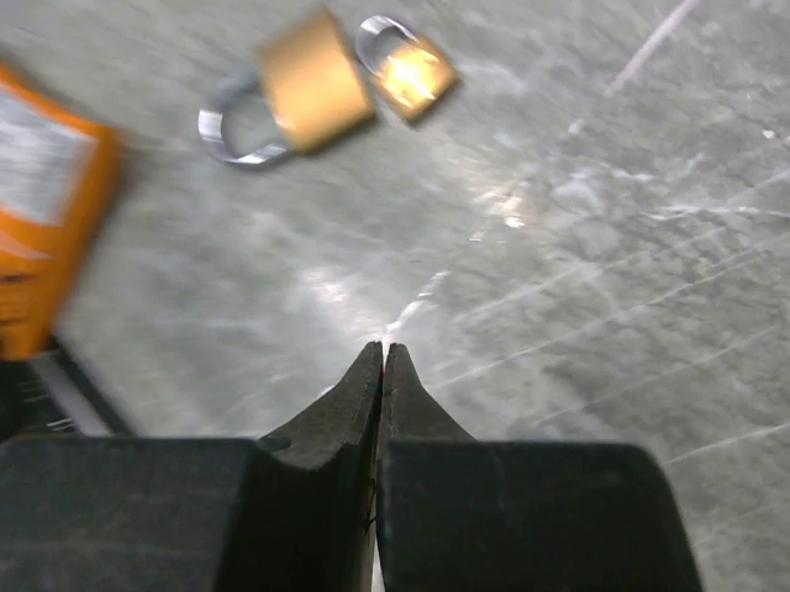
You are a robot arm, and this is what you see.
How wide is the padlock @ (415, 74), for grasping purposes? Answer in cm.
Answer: 3.5 cm.
